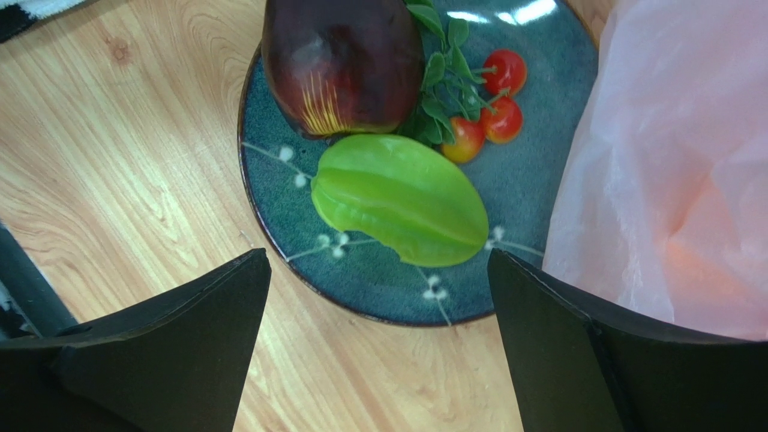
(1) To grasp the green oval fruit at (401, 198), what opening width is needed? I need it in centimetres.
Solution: About 5.3 centimetres.
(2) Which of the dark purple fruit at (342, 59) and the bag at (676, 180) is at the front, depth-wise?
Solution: The dark purple fruit.
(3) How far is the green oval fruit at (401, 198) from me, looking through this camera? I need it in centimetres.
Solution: About 19.0 centimetres.
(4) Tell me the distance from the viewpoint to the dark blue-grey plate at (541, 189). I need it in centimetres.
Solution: About 23.6 centimetres.
